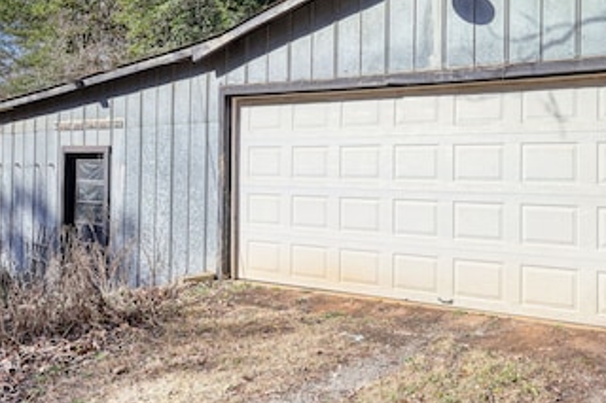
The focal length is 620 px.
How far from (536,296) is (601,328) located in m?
0.59

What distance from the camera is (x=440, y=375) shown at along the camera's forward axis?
3.96 m

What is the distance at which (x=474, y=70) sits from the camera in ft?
17.5

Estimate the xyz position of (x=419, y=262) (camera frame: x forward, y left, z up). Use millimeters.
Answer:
(5948, -1133, -584)

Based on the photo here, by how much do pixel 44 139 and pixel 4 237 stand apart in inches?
73.4

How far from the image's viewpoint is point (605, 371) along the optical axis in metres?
3.78

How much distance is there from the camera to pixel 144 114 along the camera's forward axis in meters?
8.23

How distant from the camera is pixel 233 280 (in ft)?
24.3

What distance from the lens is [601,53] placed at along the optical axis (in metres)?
4.56

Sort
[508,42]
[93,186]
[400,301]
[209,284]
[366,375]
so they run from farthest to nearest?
[93,186]
[209,284]
[400,301]
[508,42]
[366,375]

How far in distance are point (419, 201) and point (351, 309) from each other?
120 centimetres

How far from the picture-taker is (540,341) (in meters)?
4.53

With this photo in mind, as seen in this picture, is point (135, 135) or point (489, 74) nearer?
point (489, 74)

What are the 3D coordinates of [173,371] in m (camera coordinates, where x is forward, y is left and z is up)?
(4.48, 0.82, -1.12)

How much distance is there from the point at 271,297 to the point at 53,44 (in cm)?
1499

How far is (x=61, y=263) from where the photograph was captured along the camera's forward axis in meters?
6.85

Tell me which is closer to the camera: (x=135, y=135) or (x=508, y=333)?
(x=508, y=333)

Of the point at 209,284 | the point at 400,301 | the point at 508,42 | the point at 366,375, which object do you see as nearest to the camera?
the point at 366,375

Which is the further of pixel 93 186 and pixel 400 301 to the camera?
pixel 93 186

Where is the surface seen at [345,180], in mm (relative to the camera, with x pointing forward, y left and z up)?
(6495, -461, 220)

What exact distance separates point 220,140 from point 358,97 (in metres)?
1.89

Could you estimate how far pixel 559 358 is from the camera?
411 cm

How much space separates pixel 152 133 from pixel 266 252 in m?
2.23
